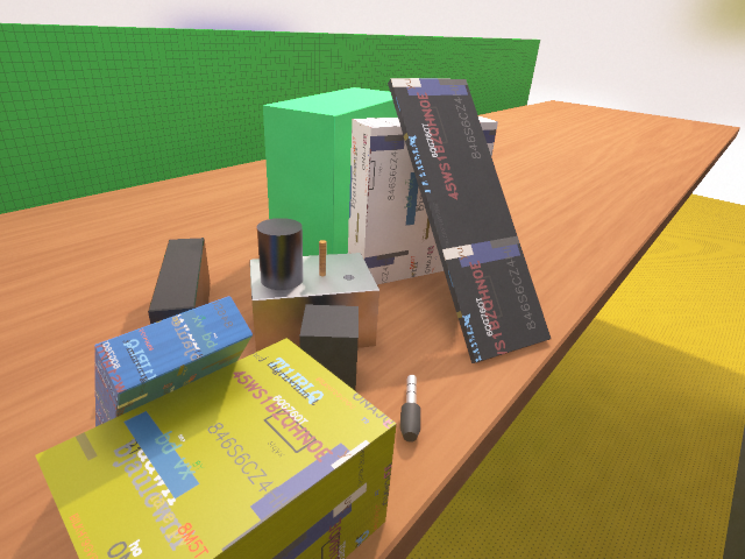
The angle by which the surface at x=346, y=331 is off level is 1°.
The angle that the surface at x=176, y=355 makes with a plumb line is 56°.
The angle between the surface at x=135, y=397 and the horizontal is 56°.
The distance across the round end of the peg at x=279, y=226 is 3.0cm.
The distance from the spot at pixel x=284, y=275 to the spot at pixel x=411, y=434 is 13.3cm.
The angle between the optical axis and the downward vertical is 61°.
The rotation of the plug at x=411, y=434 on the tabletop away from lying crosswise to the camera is 85°.
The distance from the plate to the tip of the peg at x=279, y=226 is 4.1cm.
